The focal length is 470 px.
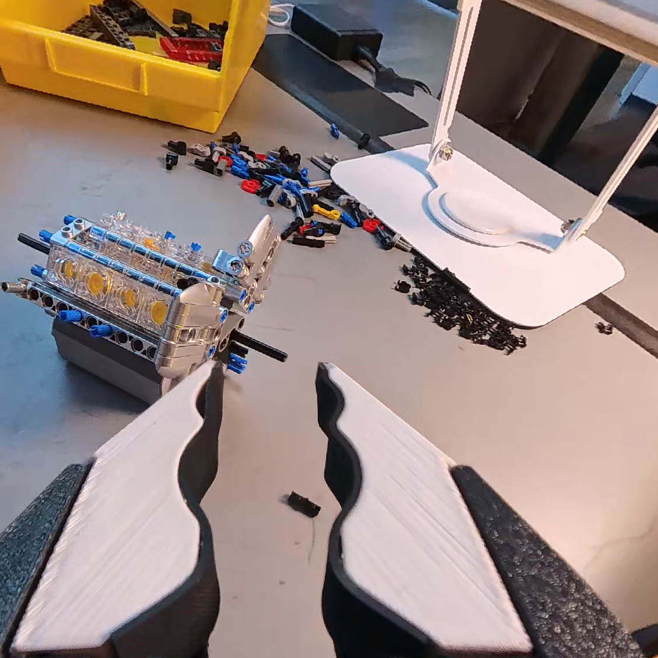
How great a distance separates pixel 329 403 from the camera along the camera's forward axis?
0.126m

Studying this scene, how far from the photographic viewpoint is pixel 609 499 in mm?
259

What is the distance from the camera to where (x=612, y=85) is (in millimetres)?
3705

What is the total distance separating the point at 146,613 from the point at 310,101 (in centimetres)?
56.3

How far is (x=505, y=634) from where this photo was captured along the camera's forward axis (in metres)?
0.061

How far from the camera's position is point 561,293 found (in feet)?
1.269

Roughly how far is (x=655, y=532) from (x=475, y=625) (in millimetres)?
251

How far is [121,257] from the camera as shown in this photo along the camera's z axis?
0.217 metres

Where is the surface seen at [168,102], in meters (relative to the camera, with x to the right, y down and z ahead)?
(-0.139, -0.186, 0.428)

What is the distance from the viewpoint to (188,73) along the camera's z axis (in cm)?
40.4

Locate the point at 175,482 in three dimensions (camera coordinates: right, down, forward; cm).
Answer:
(-3.0, 3.0, 8.3)

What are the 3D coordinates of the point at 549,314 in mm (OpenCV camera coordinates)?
(155, -5, 365)

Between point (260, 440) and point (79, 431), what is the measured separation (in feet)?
0.292

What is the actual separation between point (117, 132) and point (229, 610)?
0.397 meters

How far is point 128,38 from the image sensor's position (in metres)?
0.550

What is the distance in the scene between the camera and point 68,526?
71mm
